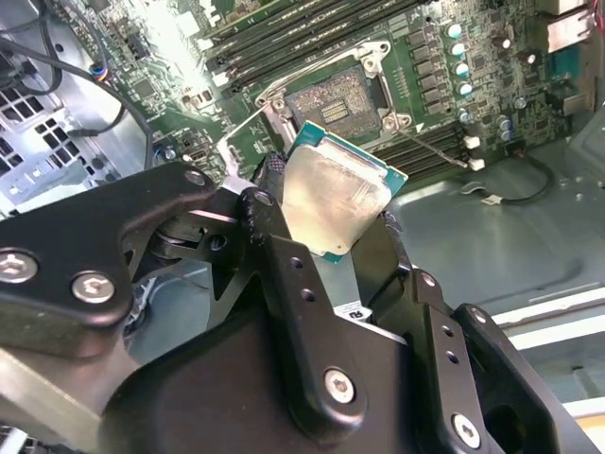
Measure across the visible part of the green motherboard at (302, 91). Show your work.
True size ≈ 32.2 cm
Opposite edges: (120, 91), (578, 91)
Apparent size = 578 - 120 = 458 px
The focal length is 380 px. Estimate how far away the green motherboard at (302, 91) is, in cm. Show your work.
Depth = focal length × true size / apparent size = 380 × 32.2 / 458 = 26.7 cm
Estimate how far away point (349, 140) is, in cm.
29.0
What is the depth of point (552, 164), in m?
0.272
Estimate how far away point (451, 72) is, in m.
0.262
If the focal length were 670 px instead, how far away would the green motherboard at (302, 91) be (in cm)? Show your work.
Depth = focal length × true size / apparent size = 670 × 32.2 / 458 = 47.1 cm
